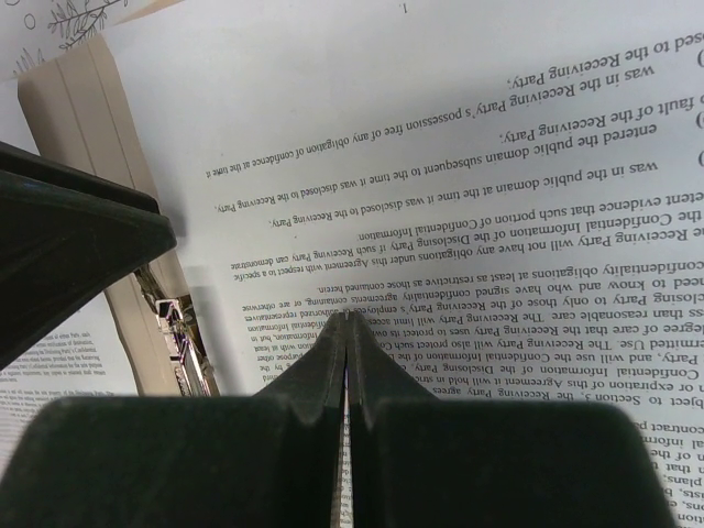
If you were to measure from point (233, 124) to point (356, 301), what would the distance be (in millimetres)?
75

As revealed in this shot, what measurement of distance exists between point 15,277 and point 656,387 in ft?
0.596

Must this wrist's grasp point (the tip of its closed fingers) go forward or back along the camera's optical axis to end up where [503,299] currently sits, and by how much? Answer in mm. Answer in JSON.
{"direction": "back", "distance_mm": 20}

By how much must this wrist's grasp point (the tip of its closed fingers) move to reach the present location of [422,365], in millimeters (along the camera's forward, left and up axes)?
(-2, -25, -14)

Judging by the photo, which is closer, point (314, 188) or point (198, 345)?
point (314, 188)

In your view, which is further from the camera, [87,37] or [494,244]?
[87,37]

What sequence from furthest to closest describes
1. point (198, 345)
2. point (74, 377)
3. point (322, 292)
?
point (74, 377), point (198, 345), point (322, 292)

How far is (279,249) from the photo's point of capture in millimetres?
157

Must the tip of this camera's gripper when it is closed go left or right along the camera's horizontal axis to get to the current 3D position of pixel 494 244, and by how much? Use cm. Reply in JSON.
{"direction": "right", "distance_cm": 4.3}

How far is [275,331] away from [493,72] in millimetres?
116

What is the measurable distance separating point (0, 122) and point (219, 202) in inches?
5.06

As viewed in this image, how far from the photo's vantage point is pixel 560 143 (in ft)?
0.366

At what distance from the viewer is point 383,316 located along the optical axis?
0.485 ft

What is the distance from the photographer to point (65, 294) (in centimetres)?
13.2

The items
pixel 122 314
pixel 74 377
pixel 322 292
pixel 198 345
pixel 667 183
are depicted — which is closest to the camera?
pixel 667 183

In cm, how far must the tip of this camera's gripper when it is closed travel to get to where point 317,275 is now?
2.1

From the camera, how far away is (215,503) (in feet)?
0.095

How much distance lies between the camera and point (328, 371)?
9.3 centimetres

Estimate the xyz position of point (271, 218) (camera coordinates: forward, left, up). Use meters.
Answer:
(0.154, 0.029, 0.018)

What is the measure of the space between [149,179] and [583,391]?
17.3cm

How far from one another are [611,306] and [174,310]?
15.5 centimetres

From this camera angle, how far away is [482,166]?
0.397 ft

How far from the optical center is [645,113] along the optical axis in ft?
0.337

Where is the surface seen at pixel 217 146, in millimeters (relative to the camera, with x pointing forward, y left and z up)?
(154, 48, 44)

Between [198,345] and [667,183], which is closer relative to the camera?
[667,183]

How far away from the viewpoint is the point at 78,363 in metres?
0.231

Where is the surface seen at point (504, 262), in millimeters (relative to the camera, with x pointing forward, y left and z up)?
(126, -44, 2)
